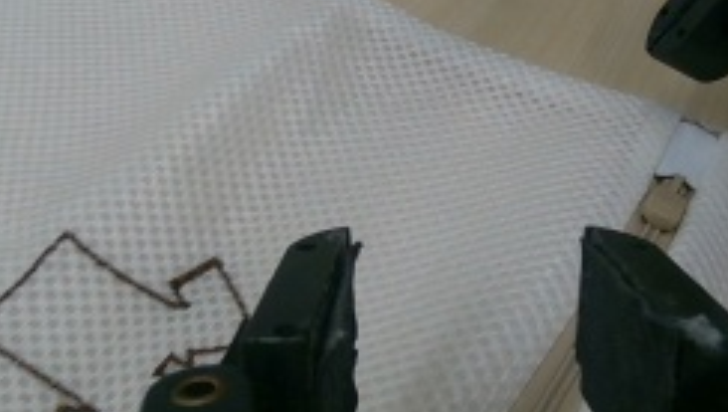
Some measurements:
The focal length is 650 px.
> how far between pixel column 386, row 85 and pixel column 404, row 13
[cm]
approximately 3.3 centimeters
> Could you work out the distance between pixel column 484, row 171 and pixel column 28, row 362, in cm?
approximately 13.6 centimeters
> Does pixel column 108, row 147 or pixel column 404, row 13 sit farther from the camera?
pixel column 404, row 13
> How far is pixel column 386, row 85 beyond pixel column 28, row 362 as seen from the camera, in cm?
approximately 5.9 centimeters
